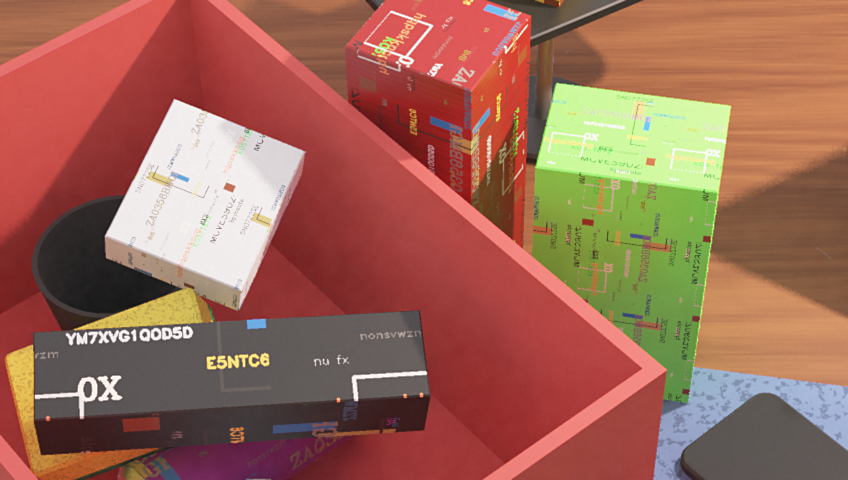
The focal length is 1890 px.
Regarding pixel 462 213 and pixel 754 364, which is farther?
pixel 754 364

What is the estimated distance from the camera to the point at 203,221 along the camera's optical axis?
964 mm

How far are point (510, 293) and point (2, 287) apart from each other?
13.18 inches

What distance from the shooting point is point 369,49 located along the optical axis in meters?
0.96

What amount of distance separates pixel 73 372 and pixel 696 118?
1.118 feet

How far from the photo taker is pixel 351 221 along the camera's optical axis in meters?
1.04

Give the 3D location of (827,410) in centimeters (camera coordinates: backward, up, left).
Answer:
(-105.8, -9.5, -22.6)

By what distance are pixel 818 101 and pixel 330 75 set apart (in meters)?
0.32

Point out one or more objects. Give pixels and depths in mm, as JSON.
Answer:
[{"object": "box", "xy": [205, 205], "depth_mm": 967}]

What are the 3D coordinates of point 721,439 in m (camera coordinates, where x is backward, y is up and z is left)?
(-1.035, -0.109, -0.163)

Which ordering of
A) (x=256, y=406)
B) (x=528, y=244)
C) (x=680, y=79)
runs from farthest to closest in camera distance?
1. (x=680, y=79)
2. (x=528, y=244)
3. (x=256, y=406)

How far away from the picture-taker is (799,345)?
1.09 m

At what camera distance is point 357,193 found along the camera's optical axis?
101.4cm

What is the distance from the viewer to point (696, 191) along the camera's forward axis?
0.94 metres

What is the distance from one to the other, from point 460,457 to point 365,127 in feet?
0.64

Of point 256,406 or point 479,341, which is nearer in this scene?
point 256,406

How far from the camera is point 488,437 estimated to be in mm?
1033

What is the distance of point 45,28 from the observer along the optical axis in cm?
129.5
